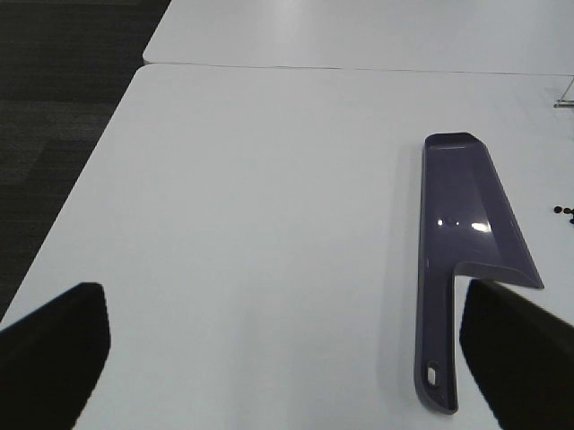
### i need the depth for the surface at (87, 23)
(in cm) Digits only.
223.6

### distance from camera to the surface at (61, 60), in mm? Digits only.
2023

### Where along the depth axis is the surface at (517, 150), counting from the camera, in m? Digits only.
0.557

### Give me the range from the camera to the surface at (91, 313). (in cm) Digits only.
10.9

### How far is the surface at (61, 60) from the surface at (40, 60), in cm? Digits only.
9.3

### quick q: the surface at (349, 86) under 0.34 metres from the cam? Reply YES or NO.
NO

